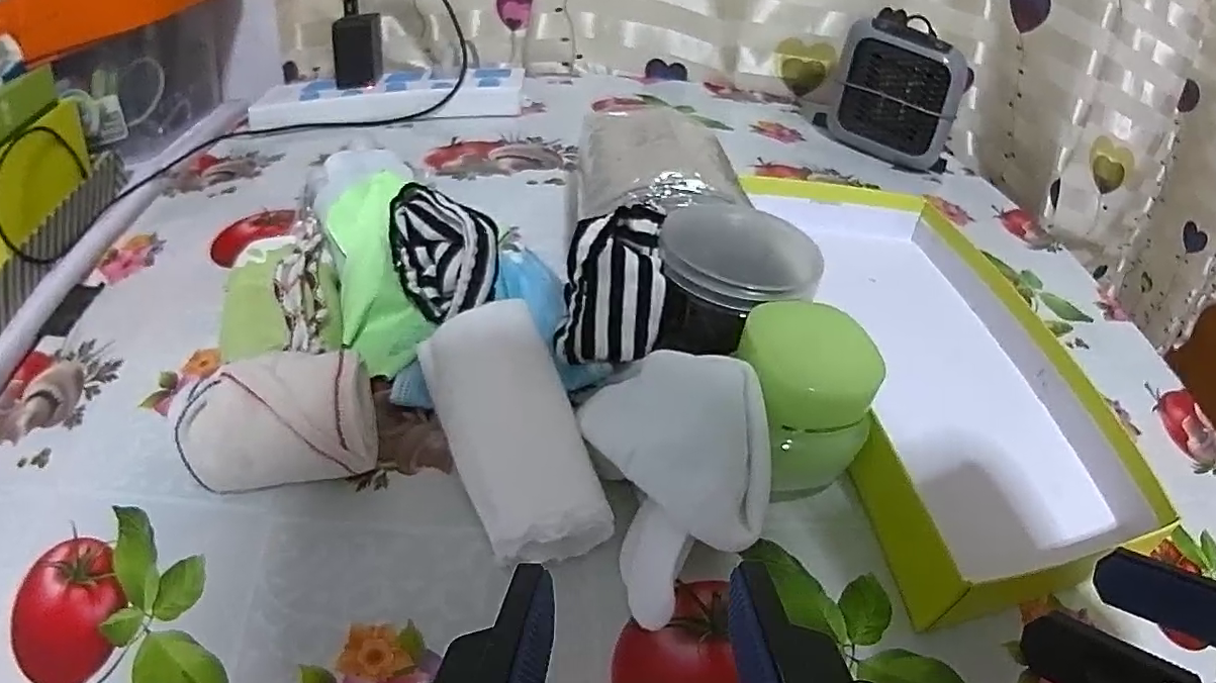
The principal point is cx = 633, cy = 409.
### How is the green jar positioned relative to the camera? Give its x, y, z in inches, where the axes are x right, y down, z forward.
(2.4, -0.7, 7.8)

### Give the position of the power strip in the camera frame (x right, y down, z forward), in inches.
(-4.7, -11.0, 18.5)

